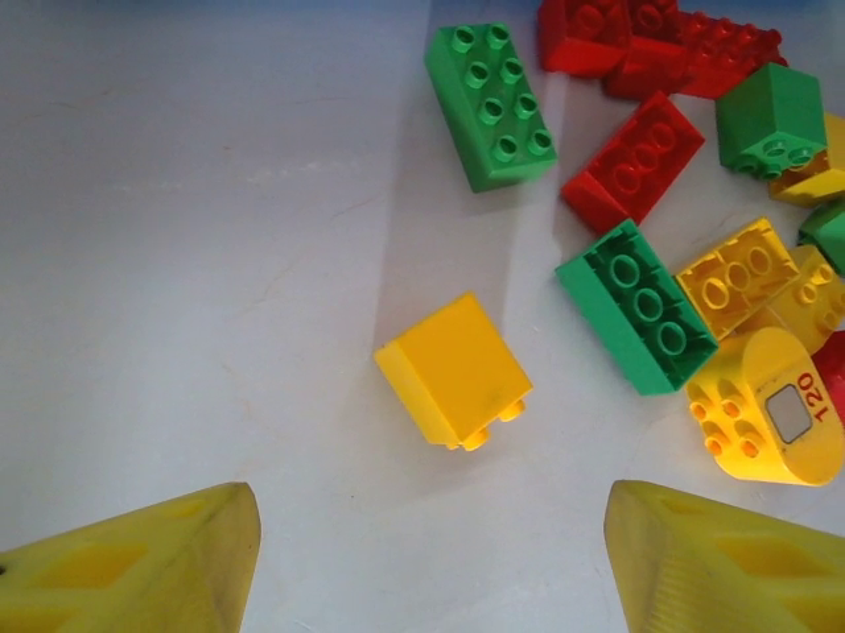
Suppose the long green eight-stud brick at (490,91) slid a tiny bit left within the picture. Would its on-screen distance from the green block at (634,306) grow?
yes
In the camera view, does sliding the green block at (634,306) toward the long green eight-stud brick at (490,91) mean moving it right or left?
left
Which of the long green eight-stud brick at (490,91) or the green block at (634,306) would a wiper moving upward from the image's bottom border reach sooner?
the green block
